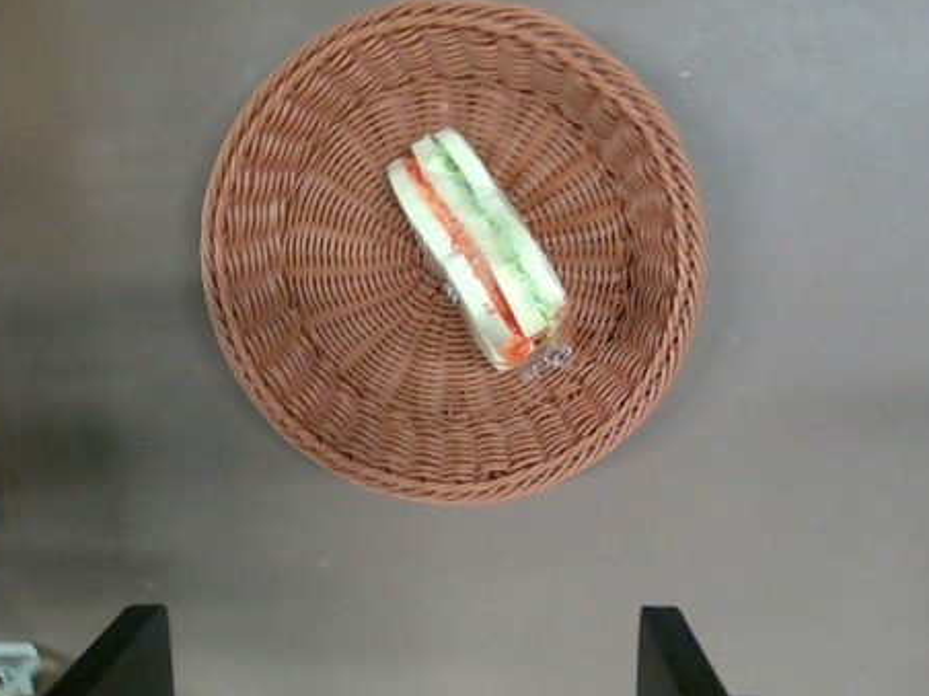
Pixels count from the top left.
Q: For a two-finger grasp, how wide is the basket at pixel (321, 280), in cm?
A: 29.2 centimetres
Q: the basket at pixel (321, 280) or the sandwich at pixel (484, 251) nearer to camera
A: The sandwich
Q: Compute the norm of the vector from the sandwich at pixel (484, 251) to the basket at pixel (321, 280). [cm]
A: 14.2 centimetres
